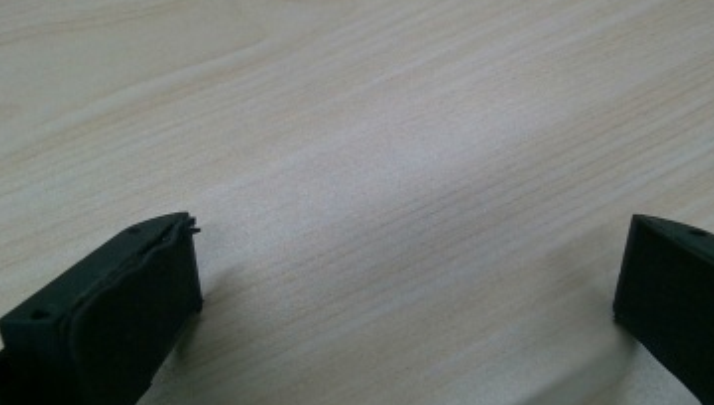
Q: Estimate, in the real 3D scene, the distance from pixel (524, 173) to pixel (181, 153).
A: 0.092 meters
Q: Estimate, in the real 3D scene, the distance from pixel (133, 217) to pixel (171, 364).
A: 0.038 meters
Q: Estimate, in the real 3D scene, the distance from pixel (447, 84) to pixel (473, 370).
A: 0.079 meters
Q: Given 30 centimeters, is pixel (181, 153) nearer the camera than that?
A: yes
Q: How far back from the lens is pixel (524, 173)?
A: 0.112 meters
